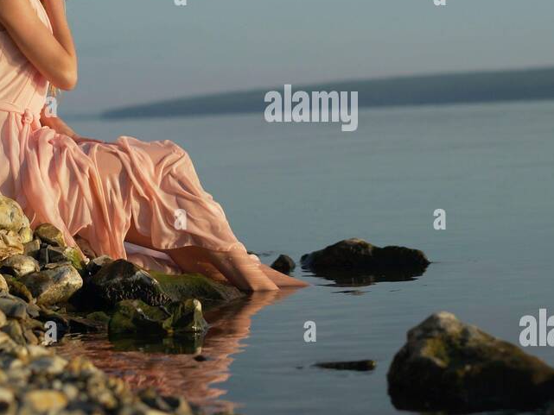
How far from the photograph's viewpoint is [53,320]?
257 inches

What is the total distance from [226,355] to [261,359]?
211 mm

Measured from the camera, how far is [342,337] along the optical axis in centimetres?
630

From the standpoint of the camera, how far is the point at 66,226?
7463 mm

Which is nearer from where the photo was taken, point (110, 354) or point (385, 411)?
point (385, 411)

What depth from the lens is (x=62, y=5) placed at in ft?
24.8

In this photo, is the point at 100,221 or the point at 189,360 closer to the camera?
the point at 189,360

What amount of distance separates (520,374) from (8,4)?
13.0 ft

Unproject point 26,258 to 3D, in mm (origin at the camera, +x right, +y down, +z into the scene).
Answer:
(-1454, 294, 6889)

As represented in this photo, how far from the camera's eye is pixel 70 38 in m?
7.46

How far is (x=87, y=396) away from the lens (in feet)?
14.0

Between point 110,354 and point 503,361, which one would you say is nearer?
point 503,361

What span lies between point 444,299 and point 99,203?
224 centimetres

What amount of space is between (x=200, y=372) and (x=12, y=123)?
2.47m

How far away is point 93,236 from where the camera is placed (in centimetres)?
756

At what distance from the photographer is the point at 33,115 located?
24.8ft

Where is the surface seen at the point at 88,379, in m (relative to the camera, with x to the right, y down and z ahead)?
(-0.71, 0.64, 4.47)

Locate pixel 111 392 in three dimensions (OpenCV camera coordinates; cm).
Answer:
(-60, 67, 432)

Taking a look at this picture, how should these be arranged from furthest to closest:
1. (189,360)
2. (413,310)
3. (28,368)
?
(413,310) → (189,360) → (28,368)

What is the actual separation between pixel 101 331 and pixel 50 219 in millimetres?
988

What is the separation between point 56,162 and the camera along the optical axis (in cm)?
733

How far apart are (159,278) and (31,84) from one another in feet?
4.85

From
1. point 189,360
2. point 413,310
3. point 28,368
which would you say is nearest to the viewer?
point 28,368
